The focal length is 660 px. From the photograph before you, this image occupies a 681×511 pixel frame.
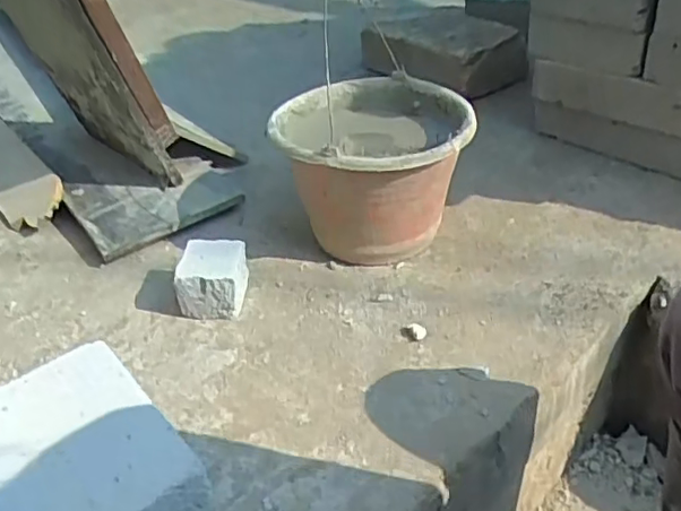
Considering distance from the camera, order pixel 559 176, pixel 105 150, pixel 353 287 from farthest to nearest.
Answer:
pixel 105 150 > pixel 559 176 > pixel 353 287

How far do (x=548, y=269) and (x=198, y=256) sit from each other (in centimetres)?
48.6

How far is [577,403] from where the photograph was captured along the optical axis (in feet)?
2.842

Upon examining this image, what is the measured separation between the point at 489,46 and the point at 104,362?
108.1 centimetres

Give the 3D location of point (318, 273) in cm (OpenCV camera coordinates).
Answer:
(-3.2, 2.6, 96.9)

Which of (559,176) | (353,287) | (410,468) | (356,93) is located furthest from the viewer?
(559,176)

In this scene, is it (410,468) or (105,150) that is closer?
(410,468)

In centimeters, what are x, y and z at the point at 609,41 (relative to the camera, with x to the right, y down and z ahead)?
(45.2, -36.1, 110.8)

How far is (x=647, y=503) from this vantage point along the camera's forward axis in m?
0.920

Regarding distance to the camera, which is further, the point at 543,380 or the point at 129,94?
the point at 129,94

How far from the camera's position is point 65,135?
134.2 centimetres

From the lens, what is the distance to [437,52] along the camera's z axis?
4.421 ft

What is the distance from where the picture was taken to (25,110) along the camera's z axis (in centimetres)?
146.6

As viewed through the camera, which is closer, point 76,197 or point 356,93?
point 356,93

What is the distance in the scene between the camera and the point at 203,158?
3.980 ft

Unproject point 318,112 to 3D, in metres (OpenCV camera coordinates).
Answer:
(-0.034, -0.223, 1.027)

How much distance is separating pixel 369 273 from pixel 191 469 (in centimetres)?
41.2

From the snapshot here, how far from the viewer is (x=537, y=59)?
1198 millimetres

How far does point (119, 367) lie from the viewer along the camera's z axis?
732 millimetres

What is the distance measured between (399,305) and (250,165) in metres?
0.463

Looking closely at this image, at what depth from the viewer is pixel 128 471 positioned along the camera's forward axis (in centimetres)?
63.1

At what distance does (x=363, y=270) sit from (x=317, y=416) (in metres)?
0.268

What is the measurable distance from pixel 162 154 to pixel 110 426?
0.557m
